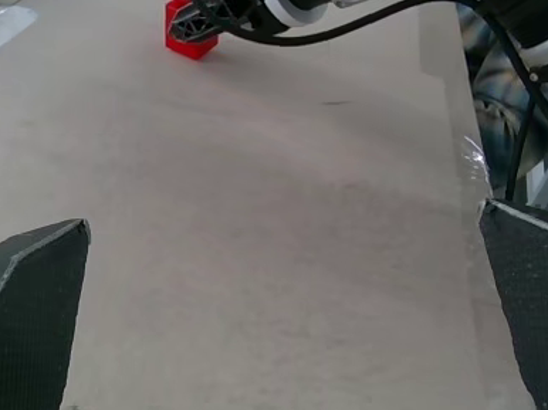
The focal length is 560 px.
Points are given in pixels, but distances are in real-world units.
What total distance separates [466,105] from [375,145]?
115 millimetres

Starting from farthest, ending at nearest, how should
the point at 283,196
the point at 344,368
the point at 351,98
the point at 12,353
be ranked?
the point at 351,98 > the point at 283,196 > the point at 344,368 > the point at 12,353

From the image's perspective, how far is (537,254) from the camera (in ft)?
0.283

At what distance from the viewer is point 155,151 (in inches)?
12.34

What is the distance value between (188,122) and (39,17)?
0.182 m

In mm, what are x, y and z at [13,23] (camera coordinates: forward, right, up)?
(409, -197, 138)

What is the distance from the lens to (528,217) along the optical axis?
0.295 ft

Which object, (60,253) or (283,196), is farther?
(283,196)

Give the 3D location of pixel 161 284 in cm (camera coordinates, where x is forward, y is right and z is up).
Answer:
(24.0, -4.9, -3.4)

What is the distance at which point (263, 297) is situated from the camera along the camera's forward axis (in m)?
0.247

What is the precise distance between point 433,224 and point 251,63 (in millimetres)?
190

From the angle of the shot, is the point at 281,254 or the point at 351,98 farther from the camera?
the point at 351,98

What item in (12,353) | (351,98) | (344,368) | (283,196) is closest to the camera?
(12,353)

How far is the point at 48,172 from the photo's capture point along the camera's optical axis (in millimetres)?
282

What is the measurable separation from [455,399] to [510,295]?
14.9 cm

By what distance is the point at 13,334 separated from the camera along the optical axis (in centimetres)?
6.8

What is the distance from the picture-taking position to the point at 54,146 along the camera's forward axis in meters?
0.299

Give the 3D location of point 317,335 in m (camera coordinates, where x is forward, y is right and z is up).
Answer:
(0.237, 0.018, -0.055)

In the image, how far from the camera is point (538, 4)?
289 mm

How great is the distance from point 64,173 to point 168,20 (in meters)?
0.176

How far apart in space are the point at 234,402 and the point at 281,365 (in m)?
0.026

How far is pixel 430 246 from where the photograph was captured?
0.975ft

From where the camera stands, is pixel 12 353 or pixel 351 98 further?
pixel 351 98
